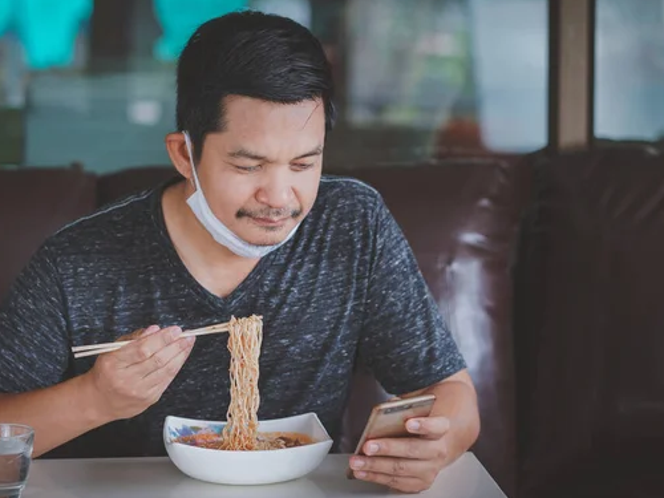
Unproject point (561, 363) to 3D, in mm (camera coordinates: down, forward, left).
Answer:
(255, 2491, -511)

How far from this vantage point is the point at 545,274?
2595mm

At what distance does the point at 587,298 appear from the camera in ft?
8.16

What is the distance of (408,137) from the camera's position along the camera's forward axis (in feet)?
12.9

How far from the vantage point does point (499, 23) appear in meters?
3.93

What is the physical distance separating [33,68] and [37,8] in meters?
0.21

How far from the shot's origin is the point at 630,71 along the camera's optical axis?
3910mm

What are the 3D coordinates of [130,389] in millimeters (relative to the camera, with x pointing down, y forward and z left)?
(207, 1634, 296)

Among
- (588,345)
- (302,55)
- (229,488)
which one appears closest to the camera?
(229,488)

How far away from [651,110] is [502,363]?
66.9 inches

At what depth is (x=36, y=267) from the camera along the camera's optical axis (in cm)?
205

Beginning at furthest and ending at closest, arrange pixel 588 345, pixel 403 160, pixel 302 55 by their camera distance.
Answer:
pixel 403 160 → pixel 588 345 → pixel 302 55

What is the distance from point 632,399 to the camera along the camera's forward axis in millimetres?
2393

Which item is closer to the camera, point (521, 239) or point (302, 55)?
point (302, 55)

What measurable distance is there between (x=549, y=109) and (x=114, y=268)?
1.52m

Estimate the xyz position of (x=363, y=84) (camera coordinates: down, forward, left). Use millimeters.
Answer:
(-581, 3934, -110)

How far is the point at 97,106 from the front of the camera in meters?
3.84

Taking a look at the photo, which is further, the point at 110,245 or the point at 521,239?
the point at 521,239

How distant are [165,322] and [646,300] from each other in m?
1.06

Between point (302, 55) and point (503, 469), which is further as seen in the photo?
point (503, 469)

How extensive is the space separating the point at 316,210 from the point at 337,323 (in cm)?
23

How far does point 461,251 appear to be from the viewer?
258cm

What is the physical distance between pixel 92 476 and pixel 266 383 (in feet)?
1.67
